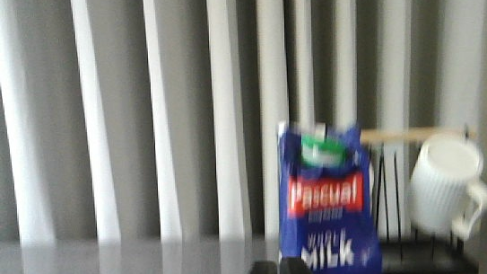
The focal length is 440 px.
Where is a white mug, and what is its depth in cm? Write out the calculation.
Location: (447, 183)
Endpoints: (443, 236), (460, 136)
Size in pixels = √((460 − 443)² + (236 − 136)²) = 101 px
True size ≈ 13.4 cm
Depth = focal length × true size ÷ size in pixels = 440 × 13.4 ÷ 101 = 58.4 cm
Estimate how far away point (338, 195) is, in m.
0.283
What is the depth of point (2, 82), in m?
0.738
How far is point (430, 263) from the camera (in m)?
0.615
